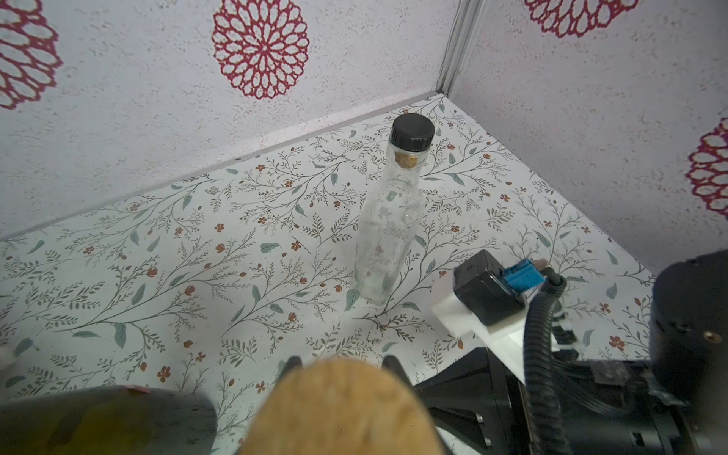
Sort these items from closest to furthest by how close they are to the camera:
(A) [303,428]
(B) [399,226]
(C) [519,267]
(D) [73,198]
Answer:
(A) [303,428] < (C) [519,267] < (B) [399,226] < (D) [73,198]

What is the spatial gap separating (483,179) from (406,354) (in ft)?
1.143

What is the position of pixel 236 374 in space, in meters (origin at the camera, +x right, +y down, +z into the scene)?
(-0.142, 0.180, 0.328)

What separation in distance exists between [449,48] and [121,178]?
2.532ft

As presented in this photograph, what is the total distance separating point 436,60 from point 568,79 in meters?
0.292

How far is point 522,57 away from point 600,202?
0.307 m

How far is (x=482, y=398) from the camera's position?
173mm

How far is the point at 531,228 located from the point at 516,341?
15.10 inches

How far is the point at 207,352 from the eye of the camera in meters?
0.341

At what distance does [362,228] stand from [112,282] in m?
0.403

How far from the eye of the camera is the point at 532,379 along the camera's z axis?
10.0cm

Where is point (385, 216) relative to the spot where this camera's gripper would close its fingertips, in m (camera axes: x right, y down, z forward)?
(0.036, -0.057, 0.141)

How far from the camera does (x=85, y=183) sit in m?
0.462

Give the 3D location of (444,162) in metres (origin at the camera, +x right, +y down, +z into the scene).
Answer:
(0.202, -0.121, 0.525)

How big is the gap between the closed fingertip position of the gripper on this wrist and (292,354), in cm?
27.8

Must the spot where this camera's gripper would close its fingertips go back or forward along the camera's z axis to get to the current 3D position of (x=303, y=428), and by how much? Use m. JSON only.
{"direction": "back", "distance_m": 0.034}

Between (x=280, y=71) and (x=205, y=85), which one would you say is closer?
(x=205, y=85)

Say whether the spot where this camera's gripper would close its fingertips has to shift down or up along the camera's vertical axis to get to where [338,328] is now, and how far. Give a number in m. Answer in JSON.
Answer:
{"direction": "down", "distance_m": 0.086}

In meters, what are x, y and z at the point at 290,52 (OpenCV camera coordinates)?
(-0.104, -0.301, 0.475)

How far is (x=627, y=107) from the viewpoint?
1.346ft

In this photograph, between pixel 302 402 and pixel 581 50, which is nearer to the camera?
pixel 302 402

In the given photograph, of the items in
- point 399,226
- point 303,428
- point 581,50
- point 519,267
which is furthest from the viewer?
point 581,50

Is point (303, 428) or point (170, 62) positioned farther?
point (170, 62)

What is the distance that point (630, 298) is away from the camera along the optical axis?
0.383 metres

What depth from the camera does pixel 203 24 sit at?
1.277ft

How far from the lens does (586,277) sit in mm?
398

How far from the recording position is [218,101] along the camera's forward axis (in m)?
0.476
